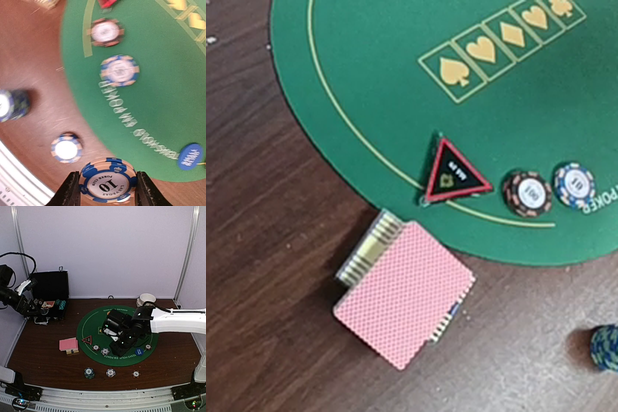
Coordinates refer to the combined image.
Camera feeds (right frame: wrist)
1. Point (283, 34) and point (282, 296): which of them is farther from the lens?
point (283, 34)
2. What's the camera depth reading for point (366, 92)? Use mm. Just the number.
432
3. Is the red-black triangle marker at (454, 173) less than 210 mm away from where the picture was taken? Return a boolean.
False
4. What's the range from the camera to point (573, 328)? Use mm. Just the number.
417
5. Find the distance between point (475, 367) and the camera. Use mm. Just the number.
387
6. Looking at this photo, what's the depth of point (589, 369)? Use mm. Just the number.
410
